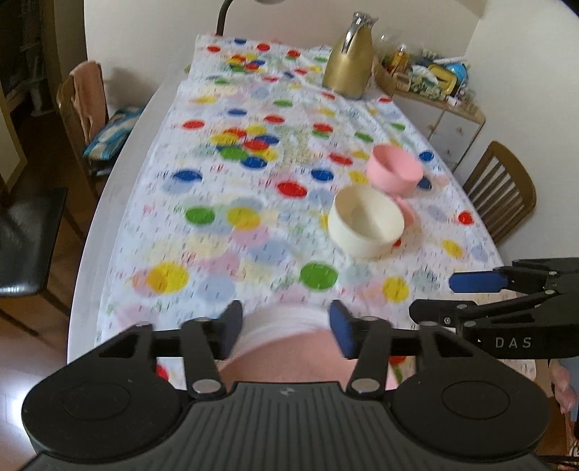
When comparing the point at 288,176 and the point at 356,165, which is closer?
the point at 288,176

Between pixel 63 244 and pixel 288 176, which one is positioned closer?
pixel 288 176

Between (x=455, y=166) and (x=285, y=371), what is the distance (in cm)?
143.5

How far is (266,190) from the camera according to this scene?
44.1 cm

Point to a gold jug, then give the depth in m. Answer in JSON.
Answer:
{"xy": [348, 64], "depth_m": 0.660}

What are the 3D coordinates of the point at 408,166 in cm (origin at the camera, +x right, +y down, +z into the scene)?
(25.3, -15.4, 50.7)

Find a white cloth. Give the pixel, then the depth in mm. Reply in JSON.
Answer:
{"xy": [253, 174], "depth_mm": 459}

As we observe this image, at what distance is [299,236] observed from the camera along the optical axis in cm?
39.6

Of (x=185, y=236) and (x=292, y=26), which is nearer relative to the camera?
(x=185, y=236)

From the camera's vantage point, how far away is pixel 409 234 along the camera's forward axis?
442 millimetres

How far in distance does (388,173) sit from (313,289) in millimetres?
255

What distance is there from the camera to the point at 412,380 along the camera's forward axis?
0.06 meters

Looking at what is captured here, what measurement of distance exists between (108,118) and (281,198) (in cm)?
109.3

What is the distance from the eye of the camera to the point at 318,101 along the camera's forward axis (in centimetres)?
67.5

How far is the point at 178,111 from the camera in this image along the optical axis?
55.3 cm

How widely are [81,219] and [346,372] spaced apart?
153.4 centimetres

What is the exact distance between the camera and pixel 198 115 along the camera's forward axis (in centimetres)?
55.2

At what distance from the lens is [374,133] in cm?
63.5

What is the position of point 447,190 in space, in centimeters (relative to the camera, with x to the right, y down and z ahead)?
(37.6, -11.9, 54.8)
